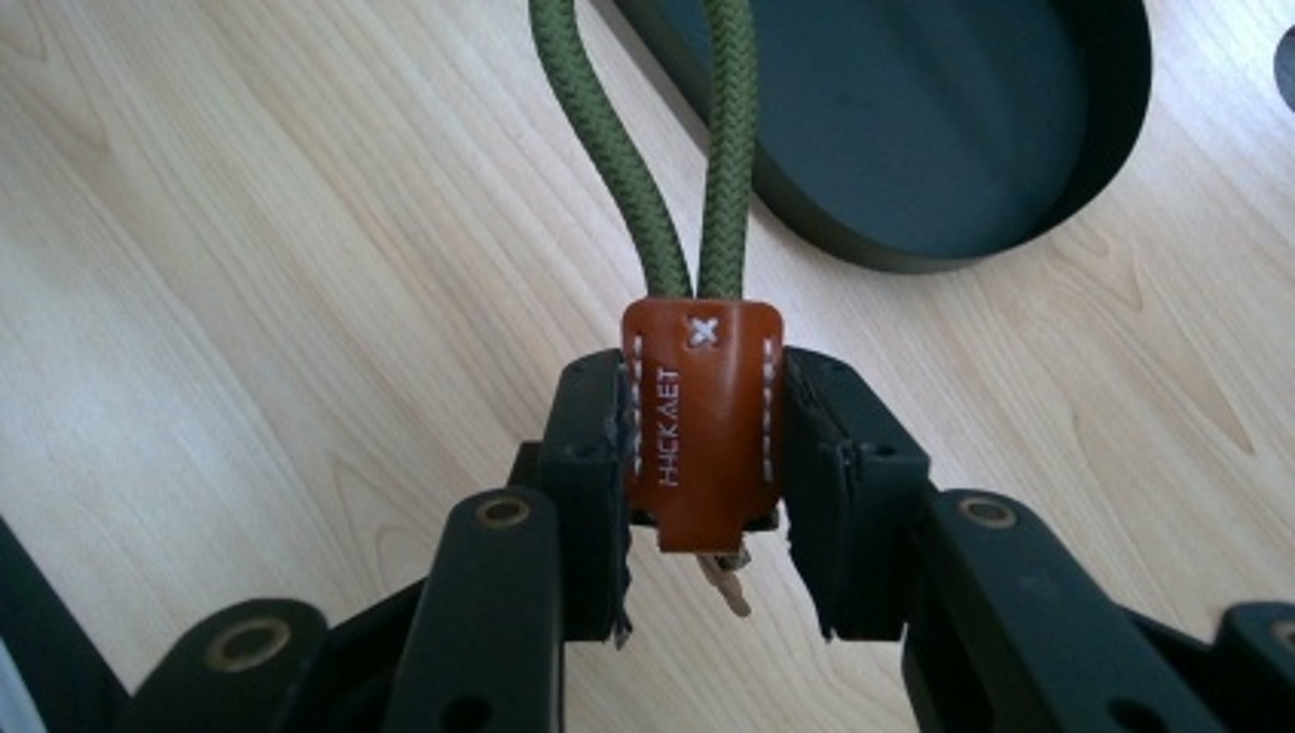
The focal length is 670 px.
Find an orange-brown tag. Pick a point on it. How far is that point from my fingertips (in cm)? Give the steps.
Where the fingertips would meet: at (698, 404), depth ≈ 11.2 cm
Orange-brown tag: at (704, 343), depth ≈ 9.4 cm
Ahead = object depth − fingertip depth = 9.4 − 11.2 = -1.8 cm
Right of the fingertips ≈ -0.1 cm
Down from the fingertips ≈ -1.0 cm
Distance = √(ahead² + right² + down²) = √((-1.8)² + (-0.1)² + (-1.0)²) = 2.1 cm
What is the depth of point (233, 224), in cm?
24.0
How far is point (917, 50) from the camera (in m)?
0.26
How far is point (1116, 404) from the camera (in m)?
0.26
